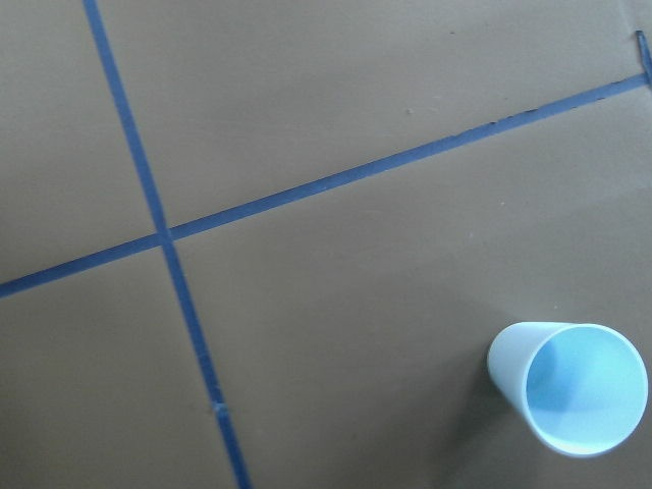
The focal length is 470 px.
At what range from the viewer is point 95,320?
1.166ft

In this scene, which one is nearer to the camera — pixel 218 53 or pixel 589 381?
pixel 589 381

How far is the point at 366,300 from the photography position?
14.32 inches

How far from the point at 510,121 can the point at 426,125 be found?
0.221 ft

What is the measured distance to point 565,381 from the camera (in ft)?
1.161

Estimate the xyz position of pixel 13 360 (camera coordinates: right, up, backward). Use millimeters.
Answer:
(-233, -84, -352)

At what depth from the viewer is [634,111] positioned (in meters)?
0.377

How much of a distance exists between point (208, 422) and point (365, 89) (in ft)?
0.923

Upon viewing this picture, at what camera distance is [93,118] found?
361 millimetres

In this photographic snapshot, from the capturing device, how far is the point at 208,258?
1.183 feet

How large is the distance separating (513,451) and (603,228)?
0.614 feet

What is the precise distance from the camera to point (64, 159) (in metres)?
0.359

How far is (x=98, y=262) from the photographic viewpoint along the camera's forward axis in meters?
0.357

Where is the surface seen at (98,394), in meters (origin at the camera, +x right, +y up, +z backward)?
(-0.170, -0.110, -0.353)

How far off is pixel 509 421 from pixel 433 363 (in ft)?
0.243

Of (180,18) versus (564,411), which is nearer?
(564,411)

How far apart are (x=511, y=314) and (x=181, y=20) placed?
0.342 m

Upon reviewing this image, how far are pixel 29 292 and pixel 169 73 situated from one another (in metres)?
0.197

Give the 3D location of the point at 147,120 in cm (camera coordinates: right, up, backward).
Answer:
(-13.7, 9.7, -36.2)

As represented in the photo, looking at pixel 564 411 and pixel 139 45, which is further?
pixel 139 45

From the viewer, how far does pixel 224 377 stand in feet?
1.172
